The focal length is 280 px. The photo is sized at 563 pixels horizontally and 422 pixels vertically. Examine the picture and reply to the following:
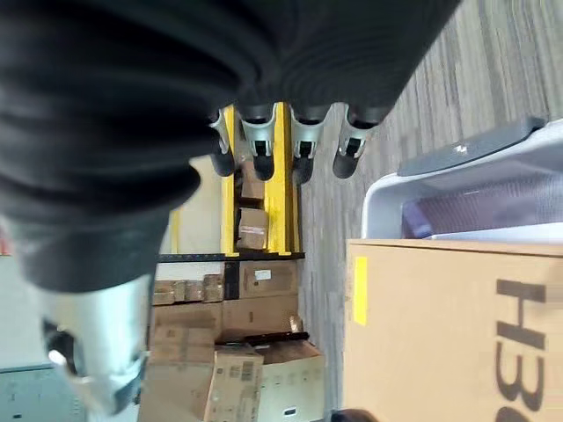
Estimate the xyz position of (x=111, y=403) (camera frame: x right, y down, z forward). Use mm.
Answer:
(-44, 50, 79)

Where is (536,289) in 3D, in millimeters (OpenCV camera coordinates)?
(245, 58, 251)

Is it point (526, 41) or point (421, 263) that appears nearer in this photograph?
point (421, 263)

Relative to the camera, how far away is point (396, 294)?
43.4 cm

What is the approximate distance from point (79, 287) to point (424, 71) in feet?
4.380

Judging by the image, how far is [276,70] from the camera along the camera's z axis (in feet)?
0.237

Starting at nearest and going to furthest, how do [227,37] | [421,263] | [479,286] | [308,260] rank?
[227,37] → [479,286] → [421,263] → [308,260]

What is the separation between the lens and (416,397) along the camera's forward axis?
37.7 centimetres

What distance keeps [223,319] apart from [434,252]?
1.694 meters

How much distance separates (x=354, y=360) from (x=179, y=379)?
1.175 m

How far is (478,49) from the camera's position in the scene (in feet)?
2.825

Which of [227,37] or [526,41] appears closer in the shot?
[227,37]

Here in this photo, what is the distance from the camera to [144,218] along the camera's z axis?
64 millimetres

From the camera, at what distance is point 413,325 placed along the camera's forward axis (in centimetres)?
39.7

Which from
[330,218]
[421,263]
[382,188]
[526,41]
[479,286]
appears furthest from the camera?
[330,218]

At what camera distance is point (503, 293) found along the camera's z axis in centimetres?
27.9

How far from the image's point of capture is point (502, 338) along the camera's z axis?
0.277 m

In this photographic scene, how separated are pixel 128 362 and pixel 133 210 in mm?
44

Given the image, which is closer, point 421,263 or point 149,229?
point 149,229

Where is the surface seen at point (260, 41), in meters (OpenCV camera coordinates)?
(-0.001, -0.039, 0.060)

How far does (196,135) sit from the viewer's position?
66 millimetres

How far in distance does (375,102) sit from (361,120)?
0.021m

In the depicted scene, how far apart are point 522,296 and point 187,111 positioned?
0.341m
